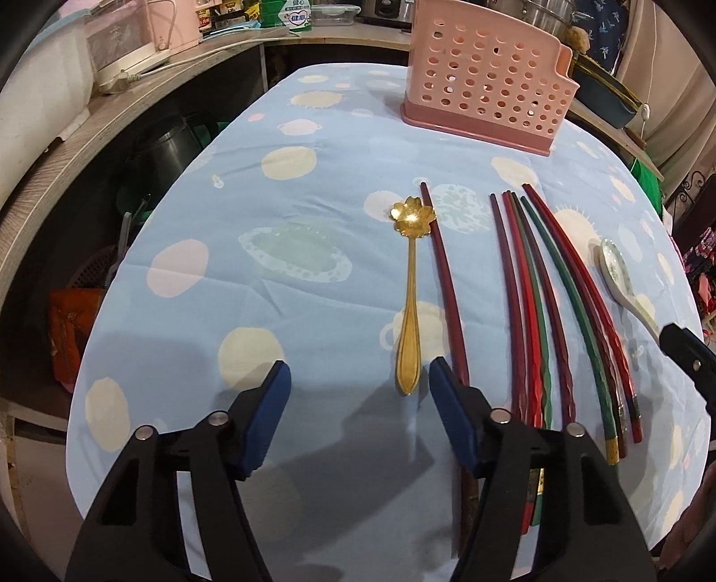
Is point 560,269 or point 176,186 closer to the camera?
point 560,269

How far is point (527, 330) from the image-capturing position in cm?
13.9

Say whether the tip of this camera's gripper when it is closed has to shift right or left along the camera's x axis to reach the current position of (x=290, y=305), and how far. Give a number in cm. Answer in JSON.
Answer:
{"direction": "left", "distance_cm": 3.6}

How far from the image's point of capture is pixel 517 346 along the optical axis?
0.13m

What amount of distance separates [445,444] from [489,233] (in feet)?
0.45

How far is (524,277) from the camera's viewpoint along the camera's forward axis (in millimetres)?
155

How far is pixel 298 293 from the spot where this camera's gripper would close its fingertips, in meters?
0.05

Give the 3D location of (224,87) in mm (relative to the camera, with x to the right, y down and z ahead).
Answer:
(-310, -469, 449)

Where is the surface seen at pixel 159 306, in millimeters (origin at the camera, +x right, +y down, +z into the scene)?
(-120, 10, 135)

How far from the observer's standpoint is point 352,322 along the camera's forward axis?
138mm

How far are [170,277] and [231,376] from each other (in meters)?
0.08

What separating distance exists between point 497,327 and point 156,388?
0.629ft

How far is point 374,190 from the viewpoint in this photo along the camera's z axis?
0.19 meters

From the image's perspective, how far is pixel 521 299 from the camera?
0.15m

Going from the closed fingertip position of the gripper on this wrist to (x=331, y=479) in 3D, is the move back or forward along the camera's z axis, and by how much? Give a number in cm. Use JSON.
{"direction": "back", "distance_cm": 3.0}

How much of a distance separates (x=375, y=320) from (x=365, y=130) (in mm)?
189

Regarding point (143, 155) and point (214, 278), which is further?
point (143, 155)

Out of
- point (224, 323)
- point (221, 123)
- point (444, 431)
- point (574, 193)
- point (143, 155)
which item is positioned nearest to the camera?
point (444, 431)

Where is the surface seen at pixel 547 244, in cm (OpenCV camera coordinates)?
(14.4, -3.5, 17.2)

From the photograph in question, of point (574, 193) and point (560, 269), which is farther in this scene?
point (574, 193)

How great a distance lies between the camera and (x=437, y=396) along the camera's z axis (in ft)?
0.35

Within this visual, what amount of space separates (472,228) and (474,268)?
3.4 cm

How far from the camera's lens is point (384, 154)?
0.688 feet

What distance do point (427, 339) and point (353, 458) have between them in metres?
0.07

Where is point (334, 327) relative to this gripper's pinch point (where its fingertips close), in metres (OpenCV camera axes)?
(-0.012, -0.016, 0.006)

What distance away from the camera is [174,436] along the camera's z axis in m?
0.06

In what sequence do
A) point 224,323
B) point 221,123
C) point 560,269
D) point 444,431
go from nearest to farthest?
point 444,431, point 224,323, point 560,269, point 221,123
